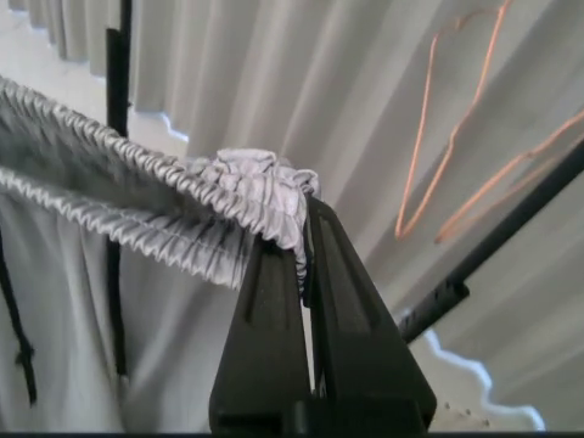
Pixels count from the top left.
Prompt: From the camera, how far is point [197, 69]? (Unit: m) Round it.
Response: Approx. 1.48m.

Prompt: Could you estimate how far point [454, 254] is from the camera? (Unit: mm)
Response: Approx. 1173mm.

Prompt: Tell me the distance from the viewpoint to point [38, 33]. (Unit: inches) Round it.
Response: Approx. 76in.

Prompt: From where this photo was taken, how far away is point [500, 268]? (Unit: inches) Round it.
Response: Approx. 45in.

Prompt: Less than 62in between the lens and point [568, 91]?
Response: Yes.

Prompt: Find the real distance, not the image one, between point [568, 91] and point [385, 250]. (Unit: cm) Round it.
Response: Approx. 64cm.

